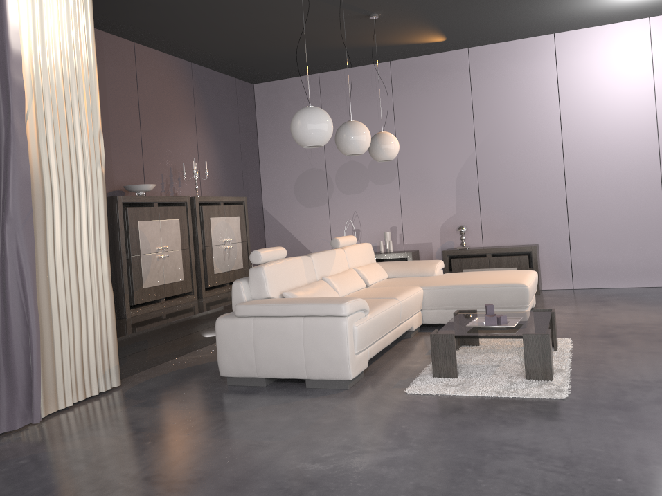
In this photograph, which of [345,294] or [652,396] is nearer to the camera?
[652,396]

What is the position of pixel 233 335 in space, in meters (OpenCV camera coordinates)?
(-0.62, 0.56, 3.98)

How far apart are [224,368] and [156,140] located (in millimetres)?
3362

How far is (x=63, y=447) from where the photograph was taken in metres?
3.13

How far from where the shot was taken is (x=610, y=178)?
272 inches

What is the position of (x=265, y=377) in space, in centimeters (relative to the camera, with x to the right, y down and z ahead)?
(-41, 82, 393)

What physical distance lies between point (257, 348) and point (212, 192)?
154 inches

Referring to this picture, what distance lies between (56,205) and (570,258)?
18.4 feet

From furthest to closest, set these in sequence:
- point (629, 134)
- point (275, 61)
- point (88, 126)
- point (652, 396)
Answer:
1. point (275, 61)
2. point (629, 134)
3. point (88, 126)
4. point (652, 396)

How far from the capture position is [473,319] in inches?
167

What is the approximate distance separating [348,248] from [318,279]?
86 centimetres

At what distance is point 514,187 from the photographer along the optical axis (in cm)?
731

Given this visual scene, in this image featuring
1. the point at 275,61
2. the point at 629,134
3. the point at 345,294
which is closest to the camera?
the point at 345,294

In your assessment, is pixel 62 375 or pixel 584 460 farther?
pixel 62 375

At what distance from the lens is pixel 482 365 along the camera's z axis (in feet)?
13.2

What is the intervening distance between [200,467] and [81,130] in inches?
94.3

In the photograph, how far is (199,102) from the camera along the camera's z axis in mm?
7294

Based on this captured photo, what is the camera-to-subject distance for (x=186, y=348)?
17.0 ft

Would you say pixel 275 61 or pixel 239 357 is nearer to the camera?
pixel 239 357

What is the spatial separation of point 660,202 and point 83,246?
5.95 metres

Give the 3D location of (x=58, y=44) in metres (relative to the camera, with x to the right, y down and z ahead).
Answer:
(-1.72, -1.28, 3.83)

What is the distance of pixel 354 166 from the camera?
805 centimetres

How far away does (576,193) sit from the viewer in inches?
278
